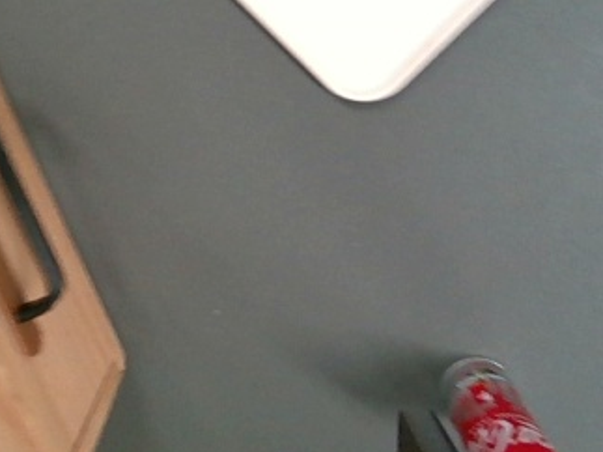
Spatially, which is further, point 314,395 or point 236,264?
point 314,395

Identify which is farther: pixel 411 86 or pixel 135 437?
pixel 135 437

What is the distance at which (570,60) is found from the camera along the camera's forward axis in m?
0.498

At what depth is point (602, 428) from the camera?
58.9cm

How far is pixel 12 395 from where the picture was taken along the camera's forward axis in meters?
0.359

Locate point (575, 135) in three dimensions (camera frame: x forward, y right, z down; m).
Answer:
(0.515, 0.188, -0.064)

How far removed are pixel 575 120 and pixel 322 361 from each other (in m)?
0.251

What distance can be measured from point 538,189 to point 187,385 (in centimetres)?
29.8

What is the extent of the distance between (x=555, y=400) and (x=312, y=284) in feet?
0.684

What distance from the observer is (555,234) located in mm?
537

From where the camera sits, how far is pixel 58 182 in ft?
1.657

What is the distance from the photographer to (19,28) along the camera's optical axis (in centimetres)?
46.9

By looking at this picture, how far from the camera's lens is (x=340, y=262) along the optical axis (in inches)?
21.10

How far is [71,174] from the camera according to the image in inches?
19.84

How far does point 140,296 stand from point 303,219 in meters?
0.135

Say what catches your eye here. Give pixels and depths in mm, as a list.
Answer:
- red bottle (506, 439): 471 mm
- table (234, 234): 525 mm

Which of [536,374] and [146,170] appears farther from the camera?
[536,374]

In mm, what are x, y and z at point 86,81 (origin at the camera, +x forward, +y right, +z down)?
(483, -149, -101)
